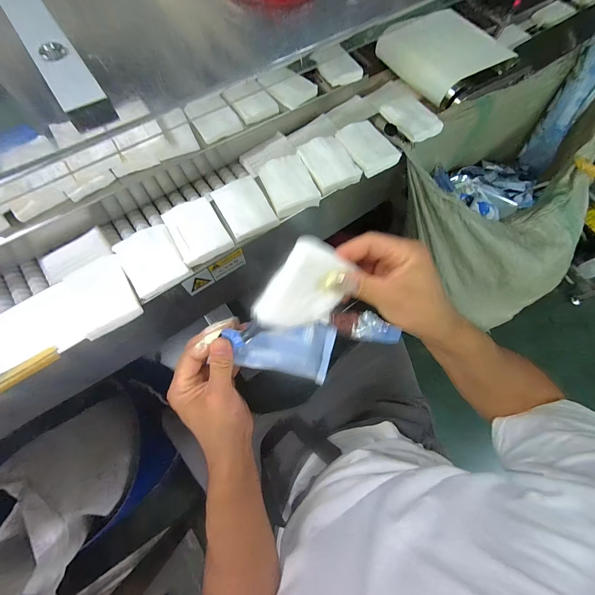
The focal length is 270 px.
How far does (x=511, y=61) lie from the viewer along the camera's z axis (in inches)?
22.55

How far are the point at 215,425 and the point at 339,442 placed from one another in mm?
283

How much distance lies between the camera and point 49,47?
0.666 ft

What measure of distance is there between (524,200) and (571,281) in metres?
0.96

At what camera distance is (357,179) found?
456mm

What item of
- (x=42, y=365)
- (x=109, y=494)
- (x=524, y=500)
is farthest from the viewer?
(x=109, y=494)

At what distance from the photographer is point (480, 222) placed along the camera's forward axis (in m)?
0.60

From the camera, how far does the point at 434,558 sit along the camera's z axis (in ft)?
0.67

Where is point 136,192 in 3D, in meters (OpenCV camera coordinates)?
(-0.306, -0.199, 0.523)

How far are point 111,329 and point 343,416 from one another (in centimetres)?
47.1

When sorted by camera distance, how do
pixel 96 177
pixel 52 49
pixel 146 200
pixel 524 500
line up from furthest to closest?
1. pixel 146 200
2. pixel 96 177
3. pixel 524 500
4. pixel 52 49

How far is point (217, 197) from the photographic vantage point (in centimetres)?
42.4

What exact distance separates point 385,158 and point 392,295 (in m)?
0.30

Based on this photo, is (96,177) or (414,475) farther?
(96,177)

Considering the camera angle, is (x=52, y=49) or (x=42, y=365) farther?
(x=42, y=365)

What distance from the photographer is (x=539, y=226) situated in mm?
706

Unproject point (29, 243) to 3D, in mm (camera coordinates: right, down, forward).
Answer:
(-447, -91, 460)

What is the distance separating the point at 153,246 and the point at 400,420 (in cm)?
54.8

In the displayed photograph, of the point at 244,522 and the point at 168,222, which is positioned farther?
the point at 168,222

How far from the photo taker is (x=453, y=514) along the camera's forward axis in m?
0.24

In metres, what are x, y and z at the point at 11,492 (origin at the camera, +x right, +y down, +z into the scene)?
(-0.572, 0.390, 0.550)

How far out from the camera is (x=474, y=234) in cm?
62.5

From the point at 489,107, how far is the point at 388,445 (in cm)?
72.7
